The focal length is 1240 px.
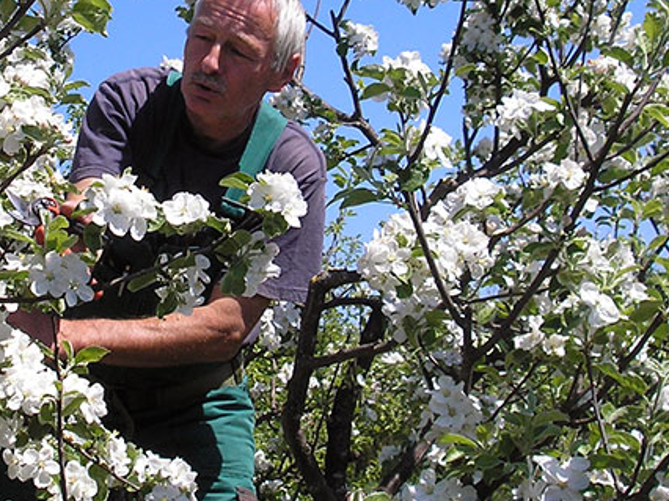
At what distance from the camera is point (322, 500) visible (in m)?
4.34

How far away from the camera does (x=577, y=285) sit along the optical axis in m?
2.91

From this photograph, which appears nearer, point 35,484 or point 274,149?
point 35,484

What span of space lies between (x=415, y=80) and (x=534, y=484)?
1123 mm

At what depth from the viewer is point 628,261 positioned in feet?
10.2

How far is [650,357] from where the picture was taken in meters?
3.07

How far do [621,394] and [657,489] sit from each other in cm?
36

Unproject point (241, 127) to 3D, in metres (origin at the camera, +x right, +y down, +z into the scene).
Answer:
(-0.23, -0.31, 3.11)

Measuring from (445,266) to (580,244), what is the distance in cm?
35

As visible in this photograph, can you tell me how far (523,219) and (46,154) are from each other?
4.19 ft

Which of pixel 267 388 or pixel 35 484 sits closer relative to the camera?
pixel 35 484

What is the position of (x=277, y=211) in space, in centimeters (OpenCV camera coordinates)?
(-11, -8, 239)

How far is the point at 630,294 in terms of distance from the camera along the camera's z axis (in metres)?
3.00

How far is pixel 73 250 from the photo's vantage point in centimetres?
233

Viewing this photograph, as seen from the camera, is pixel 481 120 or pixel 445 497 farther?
pixel 481 120

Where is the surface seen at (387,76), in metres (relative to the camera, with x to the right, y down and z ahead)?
(0.14, -0.46, 3.28)

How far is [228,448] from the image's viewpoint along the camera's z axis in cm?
309

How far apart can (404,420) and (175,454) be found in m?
2.63

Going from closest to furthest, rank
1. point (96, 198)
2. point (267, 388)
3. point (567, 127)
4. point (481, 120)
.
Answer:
1. point (96, 198)
2. point (567, 127)
3. point (481, 120)
4. point (267, 388)

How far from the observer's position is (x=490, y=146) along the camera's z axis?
4.47 meters

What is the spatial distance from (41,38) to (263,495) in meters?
2.66

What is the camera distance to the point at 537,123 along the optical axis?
3.42 meters

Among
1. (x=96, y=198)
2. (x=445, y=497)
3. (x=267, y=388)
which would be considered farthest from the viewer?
(x=267, y=388)
